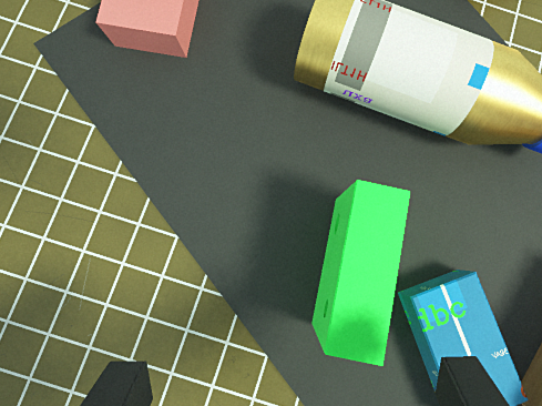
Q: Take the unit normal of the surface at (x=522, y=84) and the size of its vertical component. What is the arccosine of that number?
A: about 21°
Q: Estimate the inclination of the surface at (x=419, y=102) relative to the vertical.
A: about 29°
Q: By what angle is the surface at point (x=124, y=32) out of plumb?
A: about 1°
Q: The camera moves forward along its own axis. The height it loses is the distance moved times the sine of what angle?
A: about 83°
